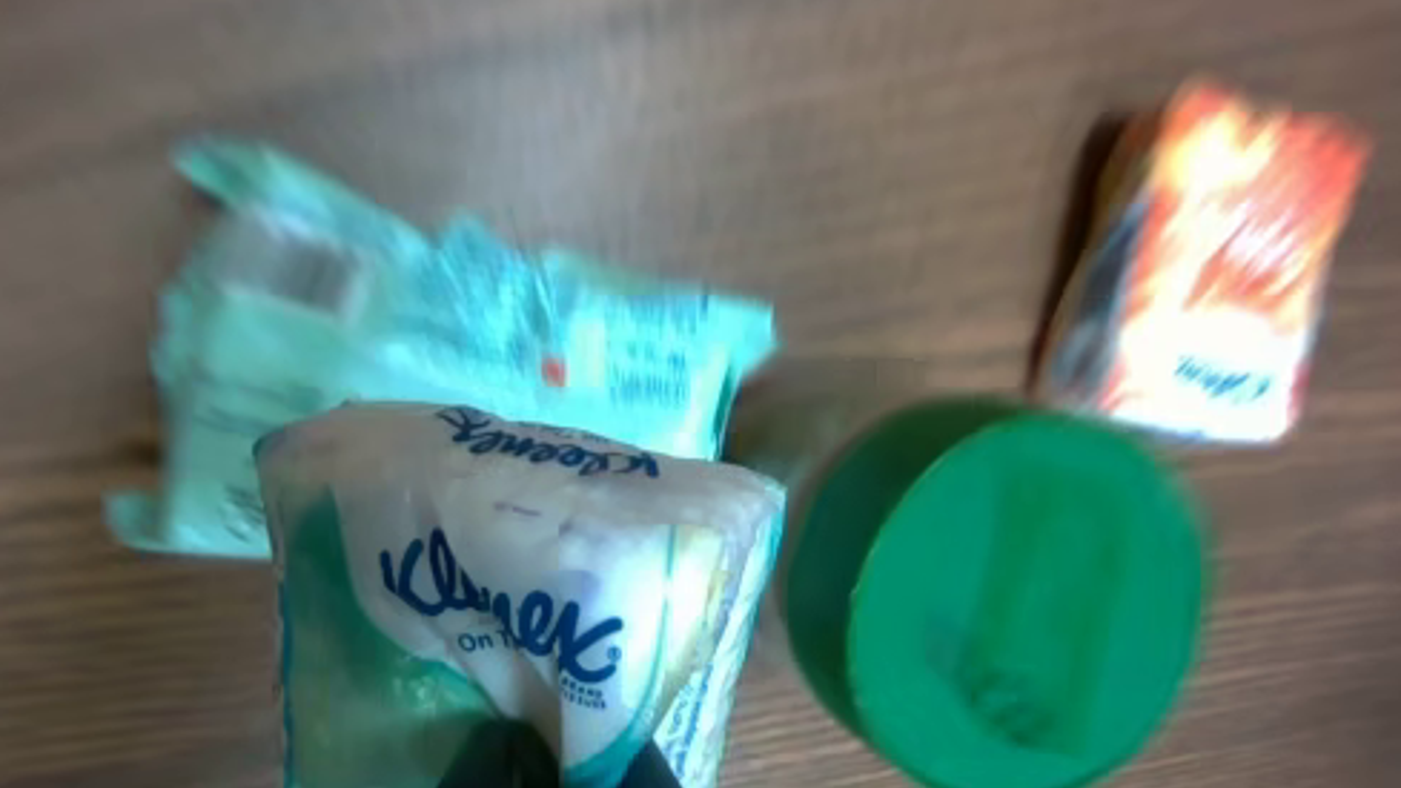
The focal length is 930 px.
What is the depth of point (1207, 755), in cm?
26.2
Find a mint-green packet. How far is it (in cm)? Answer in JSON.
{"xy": [325, 310], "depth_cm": 17.5}
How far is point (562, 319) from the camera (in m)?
0.180
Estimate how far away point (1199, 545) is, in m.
0.149
